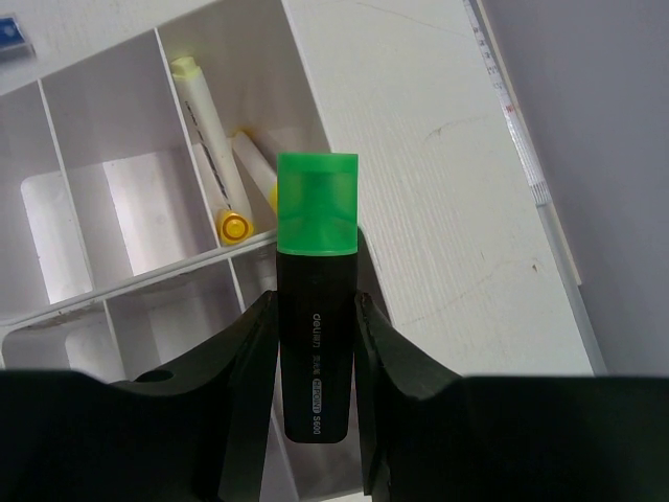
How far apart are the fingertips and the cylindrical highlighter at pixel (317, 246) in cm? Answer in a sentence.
The separation between the fingertips and the cylindrical highlighter at pixel (317, 246) measures 3.0 cm.
